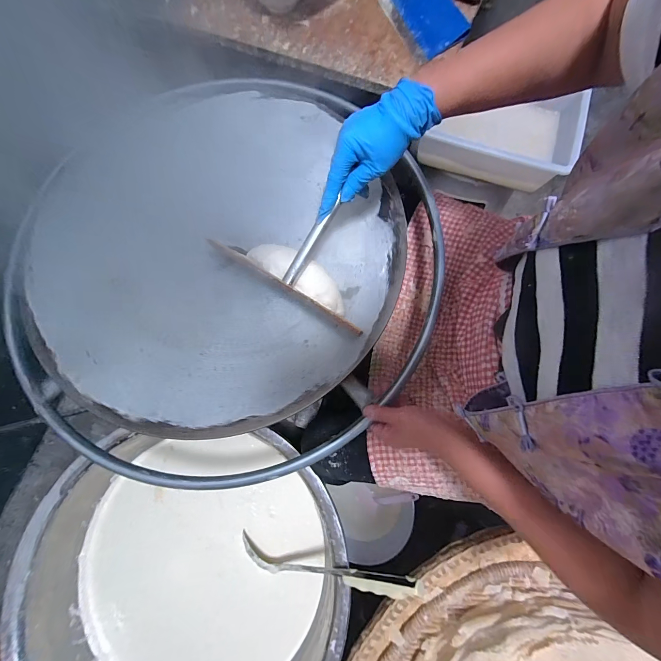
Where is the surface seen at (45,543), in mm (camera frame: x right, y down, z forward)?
(-502, 376, 535)

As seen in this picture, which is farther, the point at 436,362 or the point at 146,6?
the point at 146,6

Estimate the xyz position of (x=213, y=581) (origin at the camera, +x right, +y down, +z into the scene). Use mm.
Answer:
(-220, 473, 571)

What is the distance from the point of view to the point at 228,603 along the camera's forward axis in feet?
1.848

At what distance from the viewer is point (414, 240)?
0.585 meters

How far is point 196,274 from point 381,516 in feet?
2.458

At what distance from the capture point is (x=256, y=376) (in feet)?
1.349

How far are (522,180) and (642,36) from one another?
0.547 metres

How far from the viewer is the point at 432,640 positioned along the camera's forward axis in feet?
1.502

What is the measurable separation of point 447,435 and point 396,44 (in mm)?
699

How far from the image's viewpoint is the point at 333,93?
1.903 feet

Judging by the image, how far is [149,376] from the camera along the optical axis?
16.24 inches

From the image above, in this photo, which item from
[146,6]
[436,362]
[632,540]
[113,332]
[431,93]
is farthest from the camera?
[146,6]

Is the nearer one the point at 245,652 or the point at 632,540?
the point at 632,540

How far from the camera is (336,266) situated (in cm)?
44.4

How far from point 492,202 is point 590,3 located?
594 millimetres

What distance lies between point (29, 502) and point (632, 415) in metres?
1.320

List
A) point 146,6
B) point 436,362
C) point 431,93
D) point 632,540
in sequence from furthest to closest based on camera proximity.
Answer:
point 146,6
point 436,362
point 431,93
point 632,540

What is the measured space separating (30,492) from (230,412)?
3.078 feet

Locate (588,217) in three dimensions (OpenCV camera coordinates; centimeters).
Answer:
(17.4, -7.6, 20.5)

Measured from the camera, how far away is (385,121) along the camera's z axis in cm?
32.5

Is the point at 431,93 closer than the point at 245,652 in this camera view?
Yes

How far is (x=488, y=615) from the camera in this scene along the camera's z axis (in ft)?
1.484
